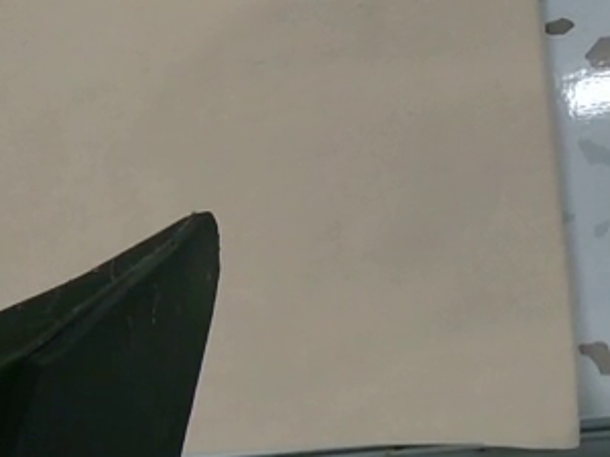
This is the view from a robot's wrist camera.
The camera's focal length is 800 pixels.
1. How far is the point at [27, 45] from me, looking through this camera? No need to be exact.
Close to 32 centimetres.
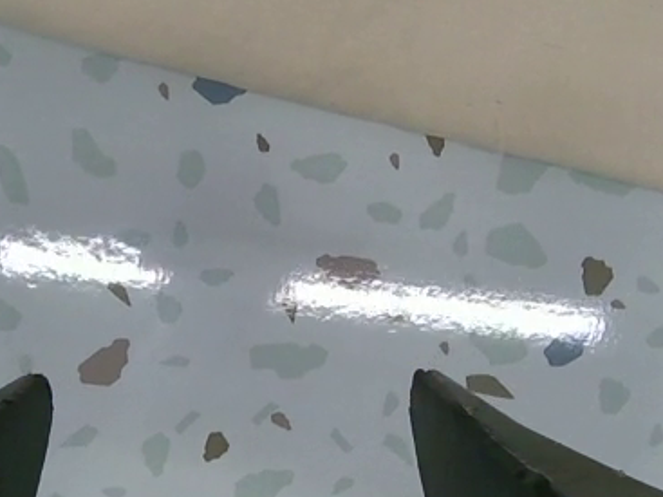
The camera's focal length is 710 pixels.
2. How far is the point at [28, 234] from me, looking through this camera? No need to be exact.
Close to 22 centimetres.
